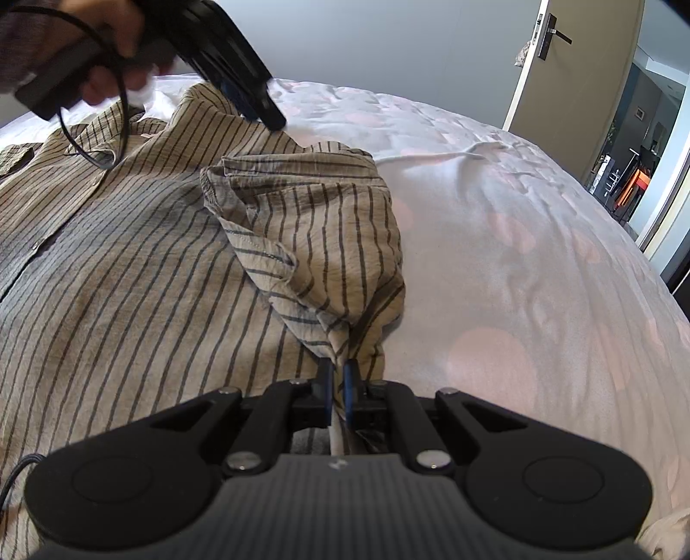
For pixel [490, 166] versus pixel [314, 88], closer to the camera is pixel [490, 166].
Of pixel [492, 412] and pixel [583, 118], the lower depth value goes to pixel [492, 412].
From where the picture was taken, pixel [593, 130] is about 49 inches away.
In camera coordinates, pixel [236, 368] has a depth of 6 inches.
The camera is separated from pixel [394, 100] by 30 inches.
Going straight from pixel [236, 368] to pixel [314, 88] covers 31 inches.
